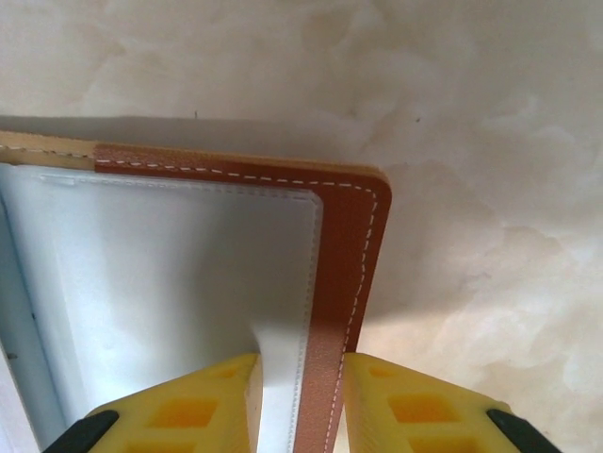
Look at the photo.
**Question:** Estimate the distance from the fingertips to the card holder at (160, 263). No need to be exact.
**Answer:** 4 cm

